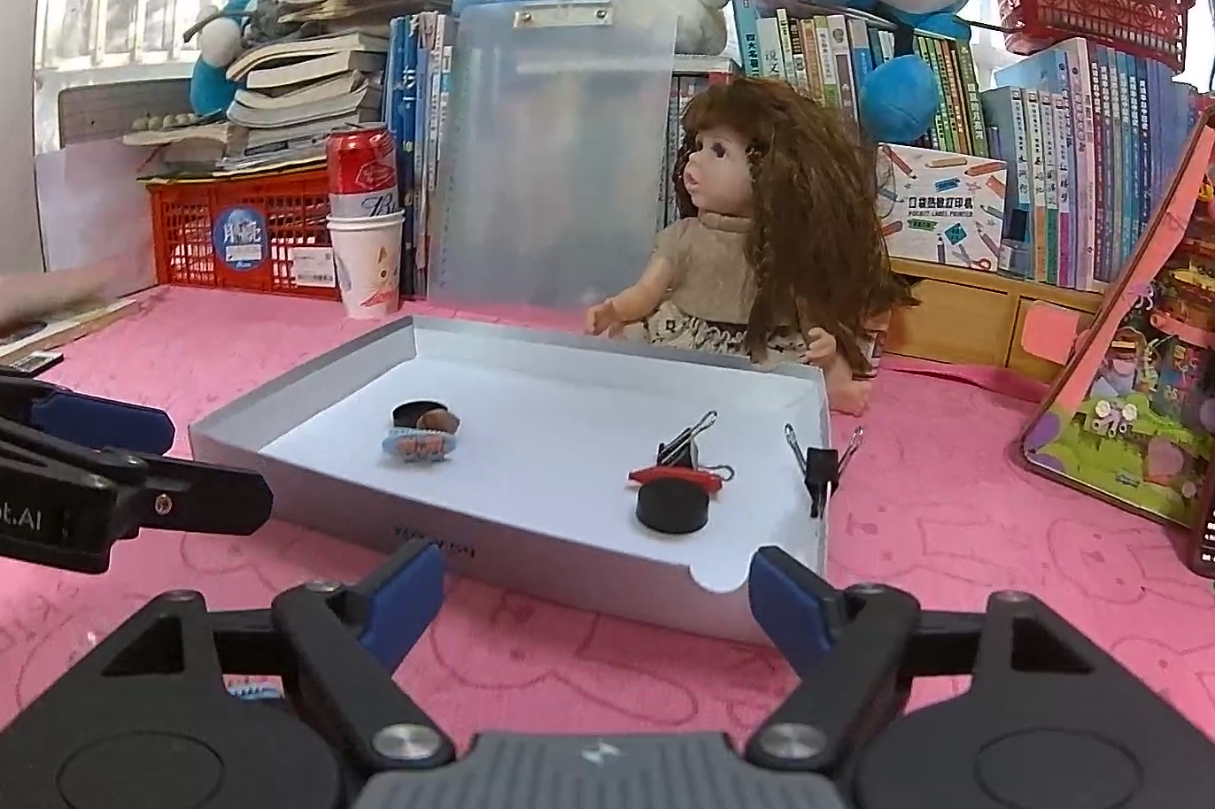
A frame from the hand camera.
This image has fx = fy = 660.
Do you know how wide the thick round black puck seen at 671,503 is? 32 millimeters
Report the depth value at the black binder clip seen at 819,466. 290 millimeters
